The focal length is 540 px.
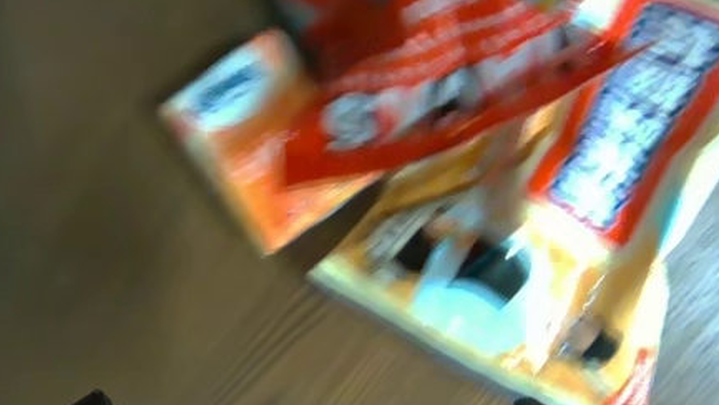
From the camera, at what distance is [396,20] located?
0.169m

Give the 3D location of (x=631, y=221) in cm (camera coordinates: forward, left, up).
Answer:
(19.6, -9.4, -0.7)

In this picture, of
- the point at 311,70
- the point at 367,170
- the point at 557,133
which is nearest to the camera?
the point at 367,170

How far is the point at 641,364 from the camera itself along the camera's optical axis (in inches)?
7.61

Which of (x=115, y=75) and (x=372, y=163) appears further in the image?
(x=115, y=75)

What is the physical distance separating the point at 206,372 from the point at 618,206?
186mm

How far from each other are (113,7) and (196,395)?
0.184m

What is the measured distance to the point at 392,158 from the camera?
170 mm

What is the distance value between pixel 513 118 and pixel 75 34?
0.654ft

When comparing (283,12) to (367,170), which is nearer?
(367,170)

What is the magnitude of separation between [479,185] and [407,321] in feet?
0.187

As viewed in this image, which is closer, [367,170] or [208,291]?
[367,170]

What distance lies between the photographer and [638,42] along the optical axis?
0.196 meters

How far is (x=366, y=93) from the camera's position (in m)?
0.172

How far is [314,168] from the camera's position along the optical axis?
6.81 inches

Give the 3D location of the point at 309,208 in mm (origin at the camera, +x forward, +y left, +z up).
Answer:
(210, 20, -2)

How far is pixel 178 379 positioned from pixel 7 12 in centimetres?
19.2

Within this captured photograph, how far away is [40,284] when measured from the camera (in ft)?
0.810

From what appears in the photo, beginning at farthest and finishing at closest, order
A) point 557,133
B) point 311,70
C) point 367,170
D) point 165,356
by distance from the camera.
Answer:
point 165,356 > point 311,70 > point 557,133 > point 367,170

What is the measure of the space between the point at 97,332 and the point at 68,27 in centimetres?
14.5

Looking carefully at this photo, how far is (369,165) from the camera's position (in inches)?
6.71

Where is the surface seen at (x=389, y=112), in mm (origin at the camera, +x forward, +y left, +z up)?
(173, -9, 28)

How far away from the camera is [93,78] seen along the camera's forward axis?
24.1cm
